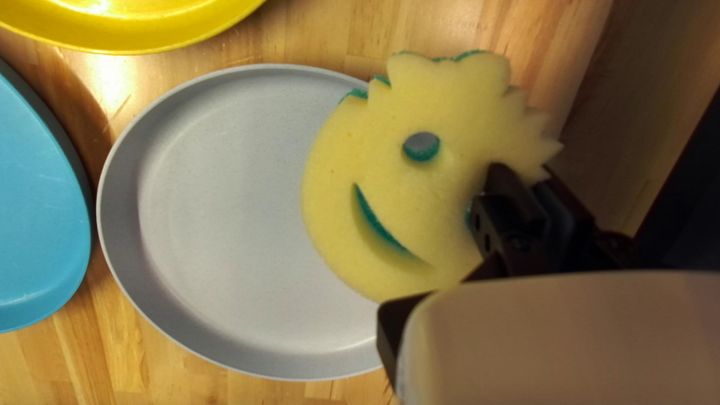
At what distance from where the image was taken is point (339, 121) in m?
0.14

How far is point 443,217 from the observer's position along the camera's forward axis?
151mm

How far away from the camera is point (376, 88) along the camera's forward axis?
0.13 m

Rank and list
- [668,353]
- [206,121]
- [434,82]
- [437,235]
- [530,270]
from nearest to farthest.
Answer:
[668,353] → [530,270] → [434,82] → [437,235] → [206,121]

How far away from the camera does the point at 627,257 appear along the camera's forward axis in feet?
0.34

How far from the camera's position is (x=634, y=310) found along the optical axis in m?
0.07

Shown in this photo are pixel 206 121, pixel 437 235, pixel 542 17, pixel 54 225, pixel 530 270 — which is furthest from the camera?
pixel 54 225

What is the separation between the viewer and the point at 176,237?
285mm

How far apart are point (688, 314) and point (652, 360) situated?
0.01 meters

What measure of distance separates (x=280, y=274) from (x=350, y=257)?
0.518ft

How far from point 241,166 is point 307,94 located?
2.56 inches

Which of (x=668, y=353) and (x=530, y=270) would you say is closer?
(x=668, y=353)

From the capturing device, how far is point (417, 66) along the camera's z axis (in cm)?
13.0

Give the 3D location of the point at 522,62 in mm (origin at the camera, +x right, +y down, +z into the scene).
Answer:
(96, -79, 231)

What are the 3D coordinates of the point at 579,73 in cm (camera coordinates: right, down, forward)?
(13.0, -7.4, 23.4)

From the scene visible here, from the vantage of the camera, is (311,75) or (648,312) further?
(311,75)

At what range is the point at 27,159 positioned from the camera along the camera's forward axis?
0.26m

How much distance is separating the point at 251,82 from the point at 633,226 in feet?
0.91

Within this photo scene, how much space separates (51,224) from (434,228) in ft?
0.90

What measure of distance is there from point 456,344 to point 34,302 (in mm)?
354

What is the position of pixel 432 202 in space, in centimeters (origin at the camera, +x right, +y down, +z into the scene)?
(2.8, 0.1, 14.8)

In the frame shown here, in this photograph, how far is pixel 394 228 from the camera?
0.497 ft

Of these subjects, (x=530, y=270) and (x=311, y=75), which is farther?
(x=311, y=75)
